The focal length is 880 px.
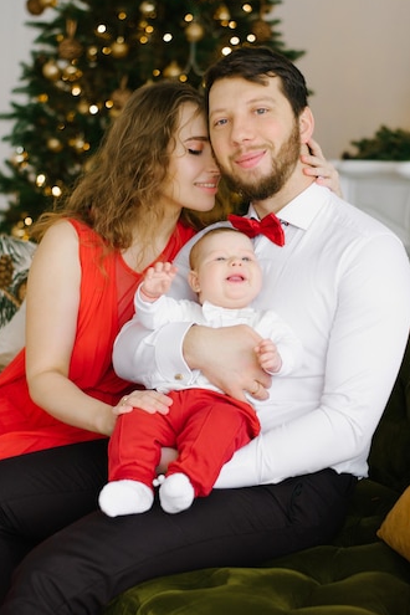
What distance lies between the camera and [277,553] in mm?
1794

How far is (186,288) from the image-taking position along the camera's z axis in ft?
7.16

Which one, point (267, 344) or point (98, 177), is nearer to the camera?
point (267, 344)

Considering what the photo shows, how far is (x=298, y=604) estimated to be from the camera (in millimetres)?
1611

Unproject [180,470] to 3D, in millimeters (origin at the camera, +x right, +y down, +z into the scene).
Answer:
(-45, 304, 1660)

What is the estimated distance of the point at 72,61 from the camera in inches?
154

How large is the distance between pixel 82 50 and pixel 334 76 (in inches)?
83.0

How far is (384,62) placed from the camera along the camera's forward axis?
16.6 ft

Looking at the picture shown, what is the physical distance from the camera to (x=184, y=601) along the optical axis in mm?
1559

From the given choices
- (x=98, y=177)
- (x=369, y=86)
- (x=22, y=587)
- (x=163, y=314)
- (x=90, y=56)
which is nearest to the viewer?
(x=22, y=587)

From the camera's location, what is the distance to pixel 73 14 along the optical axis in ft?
12.6

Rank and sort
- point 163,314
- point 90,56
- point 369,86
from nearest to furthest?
1. point 163,314
2. point 90,56
3. point 369,86

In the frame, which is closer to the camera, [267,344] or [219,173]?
[267,344]

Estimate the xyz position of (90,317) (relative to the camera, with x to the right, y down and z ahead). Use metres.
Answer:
(-0.29, 0.03, 2.23)

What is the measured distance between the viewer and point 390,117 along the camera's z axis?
16.5 feet

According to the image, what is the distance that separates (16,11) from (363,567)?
18.7ft

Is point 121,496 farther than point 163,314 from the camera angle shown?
No

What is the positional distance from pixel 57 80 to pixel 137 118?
1.74 m

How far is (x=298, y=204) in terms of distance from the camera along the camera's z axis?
206 centimetres

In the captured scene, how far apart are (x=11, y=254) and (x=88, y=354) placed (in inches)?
44.3

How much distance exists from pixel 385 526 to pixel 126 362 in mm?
663

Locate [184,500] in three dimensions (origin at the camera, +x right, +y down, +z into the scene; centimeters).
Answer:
(-4, 35, 164)

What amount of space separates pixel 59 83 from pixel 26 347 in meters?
2.11
